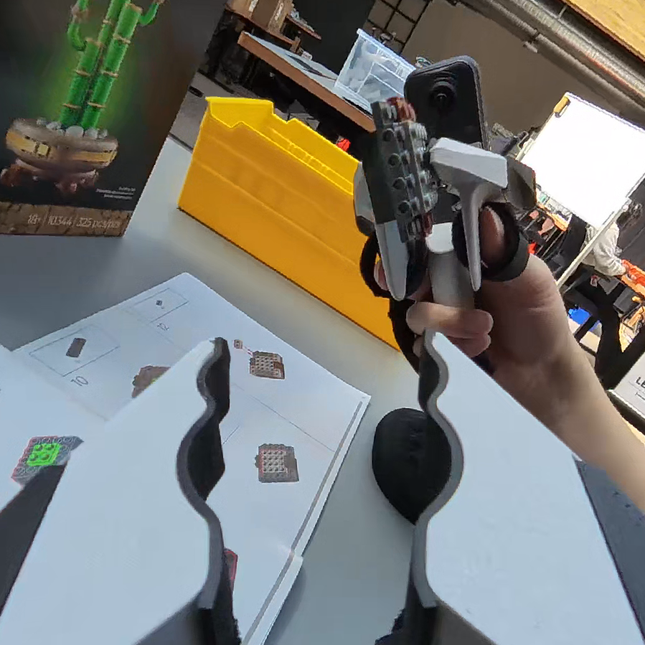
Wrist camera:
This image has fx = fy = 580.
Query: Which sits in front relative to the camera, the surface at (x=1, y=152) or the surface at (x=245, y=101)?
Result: The surface at (x=1, y=152)
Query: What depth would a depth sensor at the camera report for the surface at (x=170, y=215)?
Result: 0.550 meters
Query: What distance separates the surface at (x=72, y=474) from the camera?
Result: 0.089 meters
